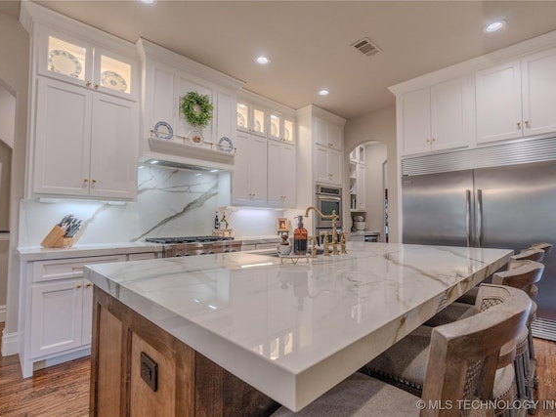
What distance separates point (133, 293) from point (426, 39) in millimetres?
3319

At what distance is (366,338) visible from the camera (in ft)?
1.85

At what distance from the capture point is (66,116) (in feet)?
8.53

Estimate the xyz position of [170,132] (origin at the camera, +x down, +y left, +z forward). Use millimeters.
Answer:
(-791, 1114, 3113)

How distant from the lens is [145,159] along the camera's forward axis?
3062 millimetres

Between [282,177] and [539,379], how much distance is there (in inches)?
134

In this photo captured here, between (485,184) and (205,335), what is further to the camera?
(485,184)

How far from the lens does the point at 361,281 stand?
106 centimetres

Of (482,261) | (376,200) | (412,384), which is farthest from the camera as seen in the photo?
(376,200)

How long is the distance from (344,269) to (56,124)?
2.67 metres

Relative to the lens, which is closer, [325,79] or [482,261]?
[482,261]

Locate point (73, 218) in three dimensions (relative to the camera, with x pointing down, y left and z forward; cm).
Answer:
(9, 190, 280)

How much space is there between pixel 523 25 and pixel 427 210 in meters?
1.91

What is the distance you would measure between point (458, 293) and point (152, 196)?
320cm

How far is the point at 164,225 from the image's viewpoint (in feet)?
11.5

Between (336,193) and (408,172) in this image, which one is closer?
(408,172)

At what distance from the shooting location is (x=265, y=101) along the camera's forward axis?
4.26m

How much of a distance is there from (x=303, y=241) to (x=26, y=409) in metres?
1.95

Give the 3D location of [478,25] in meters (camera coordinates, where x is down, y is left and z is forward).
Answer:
(-1.64, -1.80, 2.65)

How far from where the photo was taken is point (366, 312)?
691 millimetres

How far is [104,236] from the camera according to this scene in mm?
3055

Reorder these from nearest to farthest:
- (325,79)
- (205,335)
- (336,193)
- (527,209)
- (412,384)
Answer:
(205,335) < (412,384) < (527,209) < (325,79) < (336,193)

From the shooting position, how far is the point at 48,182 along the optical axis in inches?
98.0
